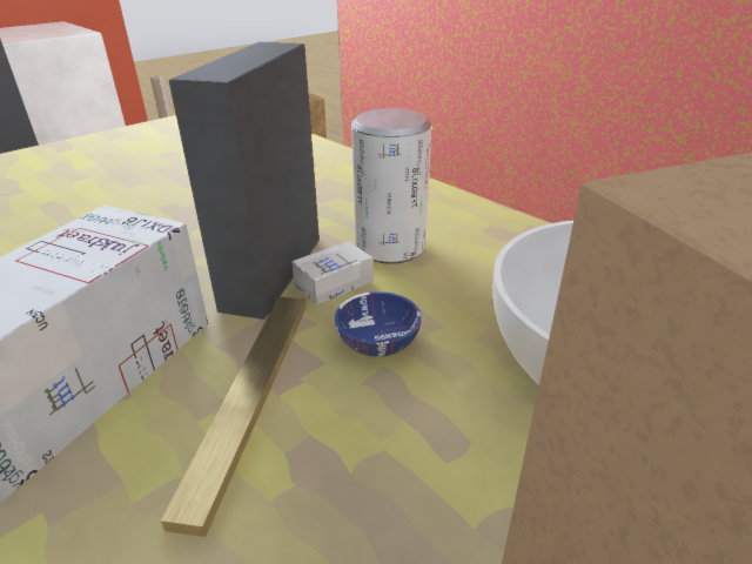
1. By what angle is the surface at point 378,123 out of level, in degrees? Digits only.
2
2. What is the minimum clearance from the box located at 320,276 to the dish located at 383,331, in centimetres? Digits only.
3
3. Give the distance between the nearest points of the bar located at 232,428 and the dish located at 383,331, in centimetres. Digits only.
3
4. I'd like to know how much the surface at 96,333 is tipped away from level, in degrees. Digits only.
90
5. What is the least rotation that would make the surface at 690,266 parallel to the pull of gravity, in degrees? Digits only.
0
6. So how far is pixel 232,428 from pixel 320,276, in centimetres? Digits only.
15
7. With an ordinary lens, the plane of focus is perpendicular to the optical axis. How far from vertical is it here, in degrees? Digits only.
33
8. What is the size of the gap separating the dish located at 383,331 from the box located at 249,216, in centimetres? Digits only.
6
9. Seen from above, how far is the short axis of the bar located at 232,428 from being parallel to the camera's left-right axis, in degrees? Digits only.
9
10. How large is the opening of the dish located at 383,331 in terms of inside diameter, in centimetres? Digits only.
6
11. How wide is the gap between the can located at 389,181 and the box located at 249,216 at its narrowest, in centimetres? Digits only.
4
